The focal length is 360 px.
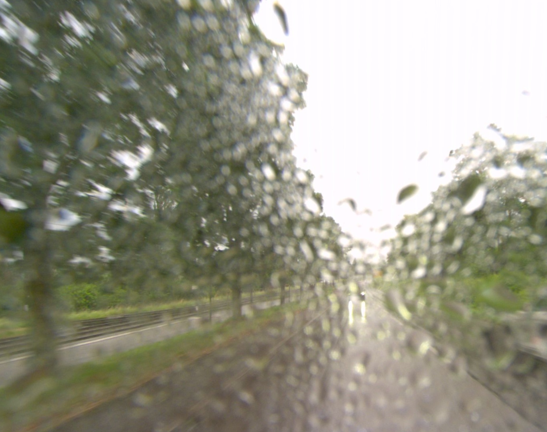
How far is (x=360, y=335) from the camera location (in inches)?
437

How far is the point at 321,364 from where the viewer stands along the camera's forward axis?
737cm

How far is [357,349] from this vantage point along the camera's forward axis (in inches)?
344

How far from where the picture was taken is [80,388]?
5967 mm

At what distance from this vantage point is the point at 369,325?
13853mm

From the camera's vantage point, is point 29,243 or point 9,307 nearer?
point 29,243

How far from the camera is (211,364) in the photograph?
25.3ft

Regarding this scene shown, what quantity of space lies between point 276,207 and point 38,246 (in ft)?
28.8

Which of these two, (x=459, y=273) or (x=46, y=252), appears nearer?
(x=46, y=252)

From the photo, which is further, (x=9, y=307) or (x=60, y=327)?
(x=9, y=307)

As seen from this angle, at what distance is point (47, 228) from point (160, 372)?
124 inches

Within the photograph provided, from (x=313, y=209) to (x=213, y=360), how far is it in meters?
20.7

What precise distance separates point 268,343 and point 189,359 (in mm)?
2870

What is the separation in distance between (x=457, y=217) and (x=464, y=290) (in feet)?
61.6

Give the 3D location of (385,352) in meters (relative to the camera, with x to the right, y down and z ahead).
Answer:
(2.71, 3.26, 8.11)

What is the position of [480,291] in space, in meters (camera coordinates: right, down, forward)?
(11.09, 3.83, 17.29)

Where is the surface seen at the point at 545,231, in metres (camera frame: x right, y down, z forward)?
(17.75, 0.62, 20.77)

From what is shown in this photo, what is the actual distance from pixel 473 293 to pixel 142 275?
54.1 ft

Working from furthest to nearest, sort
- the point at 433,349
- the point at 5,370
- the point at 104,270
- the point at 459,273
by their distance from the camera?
1. the point at 459,273
2. the point at 5,370
3. the point at 104,270
4. the point at 433,349

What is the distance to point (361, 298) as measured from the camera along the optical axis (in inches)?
1490

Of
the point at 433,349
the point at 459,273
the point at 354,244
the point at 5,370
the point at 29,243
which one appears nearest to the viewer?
the point at 29,243

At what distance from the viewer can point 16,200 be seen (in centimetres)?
687

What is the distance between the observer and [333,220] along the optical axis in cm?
6144
